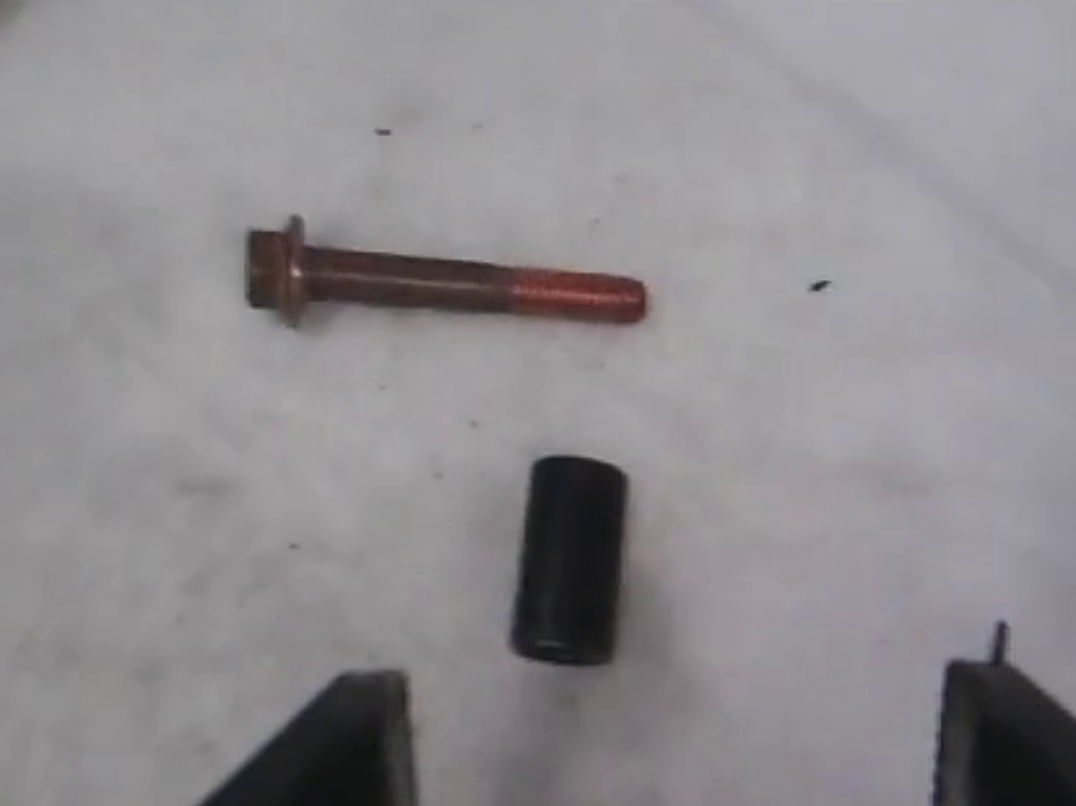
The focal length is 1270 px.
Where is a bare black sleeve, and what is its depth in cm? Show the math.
Pixel: (567, 557)
Edge pixels: (560, 665), (585, 458)
Apparent size = √((585 − 560)² + (665 − 458)²) = 209 px
Actual size ≈ 3.6 cm
Distance from the camera = focal length × actual size / apparent size = 1270 × 3.6 / 209 = 21.9 cm
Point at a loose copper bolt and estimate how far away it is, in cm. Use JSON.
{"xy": [443, 279], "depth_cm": 23.4}
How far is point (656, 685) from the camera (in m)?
0.23
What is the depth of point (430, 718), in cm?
21.6
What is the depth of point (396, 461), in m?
0.23
